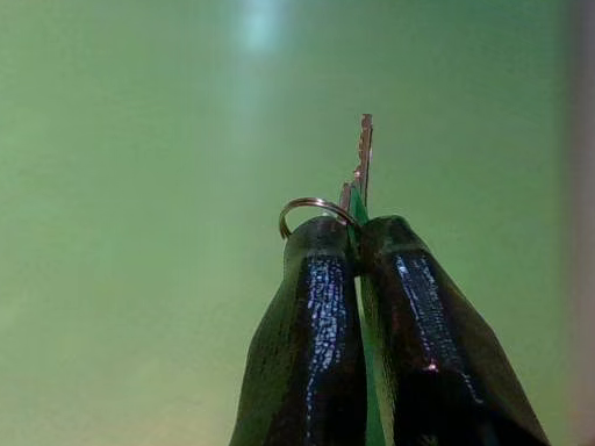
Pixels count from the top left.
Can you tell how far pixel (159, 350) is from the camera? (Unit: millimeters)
Around 149 millimeters

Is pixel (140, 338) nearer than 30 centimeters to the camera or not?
Yep

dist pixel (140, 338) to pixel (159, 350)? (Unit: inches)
Around 0.3 inches

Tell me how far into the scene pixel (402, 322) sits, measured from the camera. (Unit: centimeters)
Around 6.6 centimeters

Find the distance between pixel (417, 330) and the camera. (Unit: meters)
Around 0.064 meters

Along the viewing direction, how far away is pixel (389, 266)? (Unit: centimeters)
Around 7.5 centimeters

